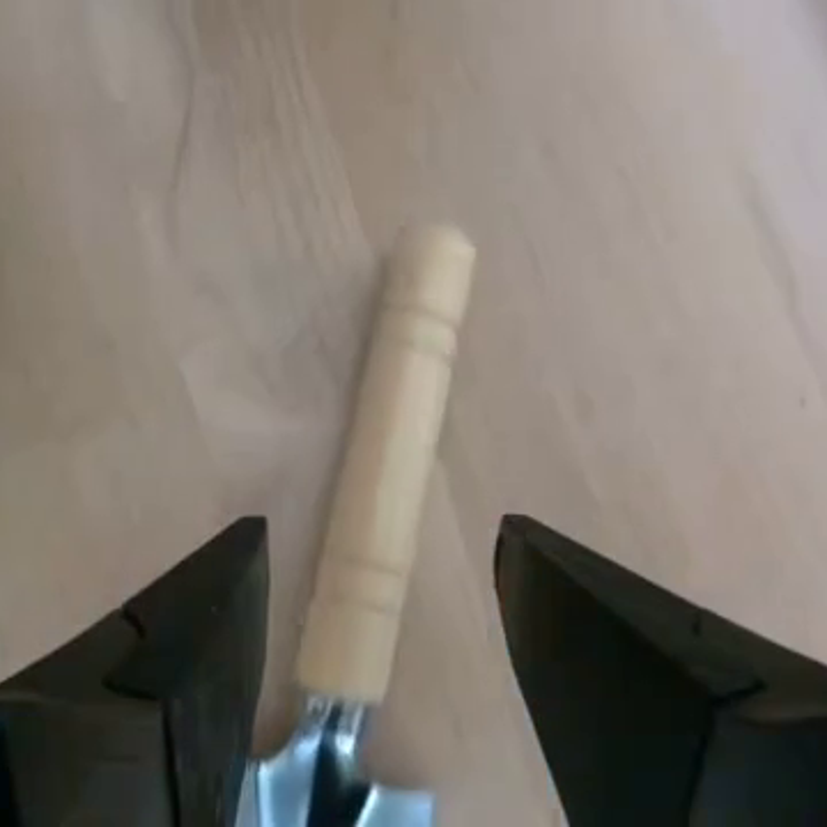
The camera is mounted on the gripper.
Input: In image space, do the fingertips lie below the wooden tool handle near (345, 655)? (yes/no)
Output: no
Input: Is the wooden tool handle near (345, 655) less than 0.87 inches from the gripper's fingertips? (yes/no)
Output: no
